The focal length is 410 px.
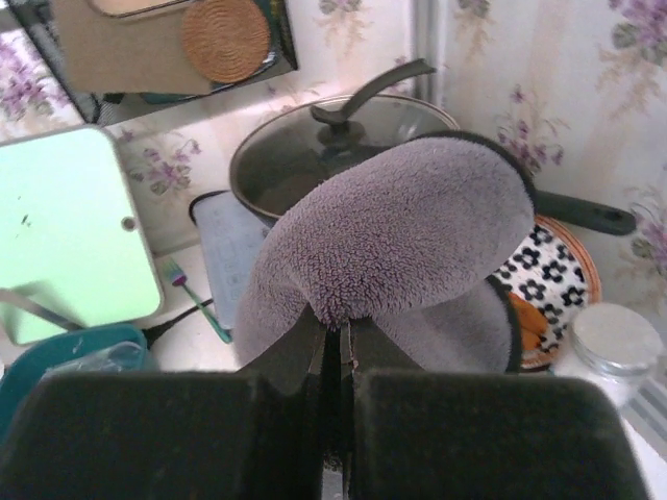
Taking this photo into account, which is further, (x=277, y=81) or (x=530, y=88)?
(x=277, y=81)

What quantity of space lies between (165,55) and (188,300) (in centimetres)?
31.5

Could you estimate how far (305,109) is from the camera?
622 mm

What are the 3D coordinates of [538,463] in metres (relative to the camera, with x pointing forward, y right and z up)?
(0.029, 0.015, -0.015)

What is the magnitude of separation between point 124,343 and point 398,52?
21.95 inches

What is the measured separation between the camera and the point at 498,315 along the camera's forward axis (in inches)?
5.99

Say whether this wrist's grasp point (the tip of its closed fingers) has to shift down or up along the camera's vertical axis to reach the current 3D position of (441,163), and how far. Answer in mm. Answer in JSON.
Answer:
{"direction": "up", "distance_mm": 48}

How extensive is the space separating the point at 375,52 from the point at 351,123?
6.55 inches

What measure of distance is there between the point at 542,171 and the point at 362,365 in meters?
0.52

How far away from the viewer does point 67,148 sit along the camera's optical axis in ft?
1.45

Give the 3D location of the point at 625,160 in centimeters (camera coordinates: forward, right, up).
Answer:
(39.7, 28.4, 9.0)

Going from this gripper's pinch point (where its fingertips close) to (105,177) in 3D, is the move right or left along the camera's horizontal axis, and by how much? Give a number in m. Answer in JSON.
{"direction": "left", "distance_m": 0.251}

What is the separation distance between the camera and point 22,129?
525 mm

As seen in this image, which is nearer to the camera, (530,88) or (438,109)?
(530,88)

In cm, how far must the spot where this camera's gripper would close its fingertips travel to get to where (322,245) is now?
3.4

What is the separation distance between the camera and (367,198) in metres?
0.13

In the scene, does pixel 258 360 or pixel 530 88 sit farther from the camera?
pixel 530 88

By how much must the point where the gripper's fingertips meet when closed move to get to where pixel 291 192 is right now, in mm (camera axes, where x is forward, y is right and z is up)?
(399, -55, 99)

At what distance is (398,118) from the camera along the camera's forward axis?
1.968 ft

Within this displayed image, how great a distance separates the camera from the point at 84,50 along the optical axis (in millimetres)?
418

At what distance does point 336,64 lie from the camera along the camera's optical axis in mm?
608

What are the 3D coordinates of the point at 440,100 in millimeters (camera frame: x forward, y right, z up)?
(664, 169, 248)

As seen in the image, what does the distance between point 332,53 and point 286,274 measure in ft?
1.83

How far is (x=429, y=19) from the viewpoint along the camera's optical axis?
595 millimetres

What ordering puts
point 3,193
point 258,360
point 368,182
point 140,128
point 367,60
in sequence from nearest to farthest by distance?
1. point 258,360
2. point 368,182
3. point 3,193
4. point 140,128
5. point 367,60

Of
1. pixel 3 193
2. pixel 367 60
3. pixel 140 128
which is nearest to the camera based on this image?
pixel 3 193

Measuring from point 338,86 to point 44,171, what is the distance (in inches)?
16.15
